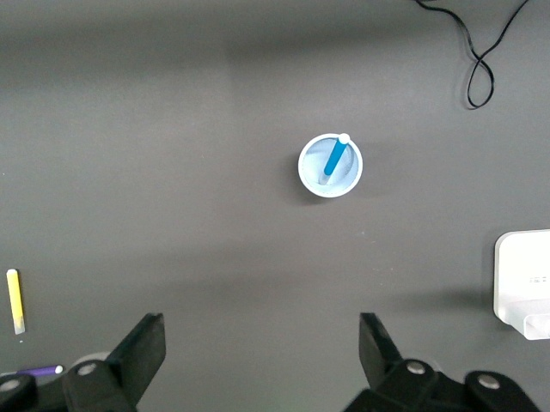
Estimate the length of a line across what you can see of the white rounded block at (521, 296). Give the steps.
Actual span: about 17.0 cm
Endpoints: (521, 231), (521, 334)
Span in pixels = 334 - 231 = 103 px
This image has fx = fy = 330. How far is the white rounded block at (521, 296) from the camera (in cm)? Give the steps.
Depth = focal length * actual span / span in pixels = 330 * 17.0 / 103 = 54.5 cm
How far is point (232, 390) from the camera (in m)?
0.66
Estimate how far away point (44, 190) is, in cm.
60.8
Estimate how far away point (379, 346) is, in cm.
11.9
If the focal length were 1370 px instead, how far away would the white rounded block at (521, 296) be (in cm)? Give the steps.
Depth = focal length * actual span / span in pixels = 1370 * 17.0 / 103 = 226.1 cm
